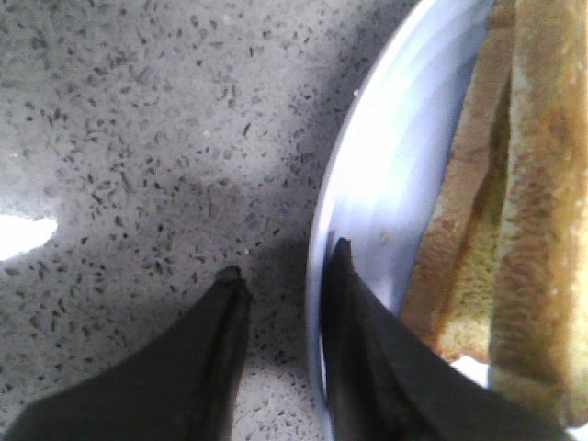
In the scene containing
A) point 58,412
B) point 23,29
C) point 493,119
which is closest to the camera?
point 58,412

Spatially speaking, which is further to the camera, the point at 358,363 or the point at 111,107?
the point at 111,107

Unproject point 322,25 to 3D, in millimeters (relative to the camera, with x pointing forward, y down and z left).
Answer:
(135, -52, -8)

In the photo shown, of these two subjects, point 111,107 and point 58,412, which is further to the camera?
point 111,107

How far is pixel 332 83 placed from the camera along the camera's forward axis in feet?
0.453

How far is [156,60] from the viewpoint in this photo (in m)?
0.120

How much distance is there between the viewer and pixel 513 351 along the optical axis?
10.0 centimetres

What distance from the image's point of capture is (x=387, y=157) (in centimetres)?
14.0

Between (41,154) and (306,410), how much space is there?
0.109 m

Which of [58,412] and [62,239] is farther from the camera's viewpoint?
[62,239]

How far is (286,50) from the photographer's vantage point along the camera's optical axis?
132 millimetres

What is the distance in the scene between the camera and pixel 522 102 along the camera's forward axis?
0.368 feet

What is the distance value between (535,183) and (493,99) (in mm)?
40

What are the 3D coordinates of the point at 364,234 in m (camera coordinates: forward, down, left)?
(0.141, 0.011, -0.022)

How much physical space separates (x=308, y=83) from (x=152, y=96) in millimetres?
45

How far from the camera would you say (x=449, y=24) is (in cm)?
14.0

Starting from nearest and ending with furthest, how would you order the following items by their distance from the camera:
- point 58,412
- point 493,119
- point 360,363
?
point 58,412, point 360,363, point 493,119

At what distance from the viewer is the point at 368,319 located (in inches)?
3.59

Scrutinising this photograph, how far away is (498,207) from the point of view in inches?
5.16

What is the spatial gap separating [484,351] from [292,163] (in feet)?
0.267

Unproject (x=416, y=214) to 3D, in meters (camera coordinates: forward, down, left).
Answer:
(0.145, 0.005, -0.039)

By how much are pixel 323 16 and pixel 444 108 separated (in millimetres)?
49

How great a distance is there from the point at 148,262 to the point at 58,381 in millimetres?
38
